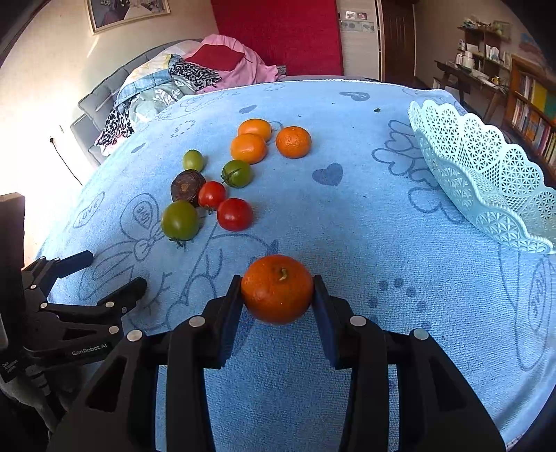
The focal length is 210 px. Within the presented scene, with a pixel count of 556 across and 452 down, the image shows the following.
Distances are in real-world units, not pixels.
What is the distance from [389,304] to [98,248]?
299 mm

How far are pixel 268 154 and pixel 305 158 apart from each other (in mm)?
46

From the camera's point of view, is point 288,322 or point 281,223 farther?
point 281,223

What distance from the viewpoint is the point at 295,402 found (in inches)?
3.66

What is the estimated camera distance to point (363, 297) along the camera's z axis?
0.127m

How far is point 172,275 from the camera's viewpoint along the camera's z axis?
16.2 cm

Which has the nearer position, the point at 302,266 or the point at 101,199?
the point at 302,266

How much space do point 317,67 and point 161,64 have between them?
2.155 metres

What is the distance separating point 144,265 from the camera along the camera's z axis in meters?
0.173

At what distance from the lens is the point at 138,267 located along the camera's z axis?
0.173 metres

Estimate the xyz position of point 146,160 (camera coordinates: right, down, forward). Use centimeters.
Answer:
(-21.6, -11.3, 30.0)

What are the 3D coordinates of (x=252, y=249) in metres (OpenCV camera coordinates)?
(-0.018, 0.017, 0.166)

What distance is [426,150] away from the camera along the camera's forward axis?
0.401 feet

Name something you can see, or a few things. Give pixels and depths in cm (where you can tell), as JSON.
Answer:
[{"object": "tangerine", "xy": [277, 288], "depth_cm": 9.8}, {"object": "lace basket", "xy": [487, 181]}, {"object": "blue towel", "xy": [348, 226], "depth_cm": 16.4}]

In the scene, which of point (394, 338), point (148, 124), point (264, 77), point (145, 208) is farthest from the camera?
point (264, 77)

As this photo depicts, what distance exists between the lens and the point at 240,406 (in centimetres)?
9.4

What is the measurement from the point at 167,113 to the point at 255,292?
0.570m

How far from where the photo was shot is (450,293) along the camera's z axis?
107mm
